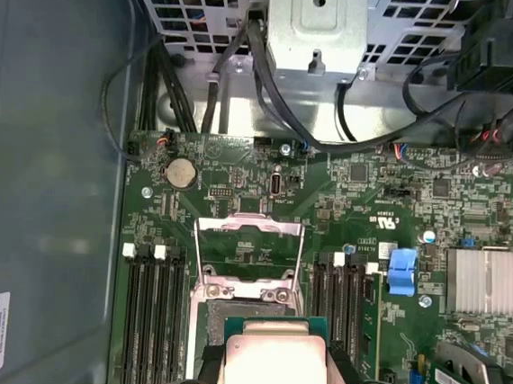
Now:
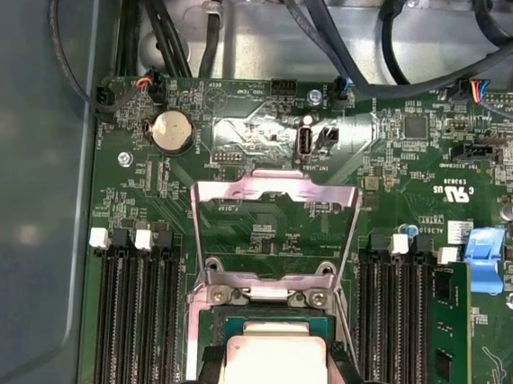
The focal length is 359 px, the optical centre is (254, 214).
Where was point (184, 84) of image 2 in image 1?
[191, 137]
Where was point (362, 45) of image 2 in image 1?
[324, 107]
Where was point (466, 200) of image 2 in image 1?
[393, 227]
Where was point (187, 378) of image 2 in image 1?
[188, 352]
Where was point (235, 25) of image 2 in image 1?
[229, 89]
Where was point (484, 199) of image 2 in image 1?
[406, 226]
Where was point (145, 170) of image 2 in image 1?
[161, 200]
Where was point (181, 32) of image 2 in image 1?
[188, 94]
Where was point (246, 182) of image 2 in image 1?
[230, 219]
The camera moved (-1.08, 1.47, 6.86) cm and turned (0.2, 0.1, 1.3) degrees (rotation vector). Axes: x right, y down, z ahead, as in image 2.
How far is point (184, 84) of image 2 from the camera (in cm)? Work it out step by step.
Match in image 1: (191, 137)
Lens distortion: small
With the camera's turn undone = (191, 137) rotated by (-0.2, -0.1, -1.3) degrees = (189, 140)
Parallax in y = 140 - 84 = 56 px
Pixels from centre = 140 - 214 = -74 px
Depth = (focal length * move down - pixels from centre * move ahead) / parallax = (359 * 1.47 - (-74) * 6.86) / 56 = (527.73 - (-507.64)) / 56 = 1035.37 / 56 = 18.5 cm
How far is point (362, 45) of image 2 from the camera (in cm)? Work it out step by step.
Match in image 1: (324, 107)
Lens distortion: small
With the camera's turn undone = (324, 107) rotated by (-0.2, -0.1, -1.3) degrees = (321, 107)
Parallax in y = 107 - 45 = 62 px
Pixels from centre = 107 - 214 = -107 px
Depth = (focal length * move down - pixels from centre * move ahead) / parallax = (359 * 1.47 - (-107) * 6.86) / 62 = (527.73 - (-734.02)) / 62 = 1261.75 / 62 = 20.4 cm
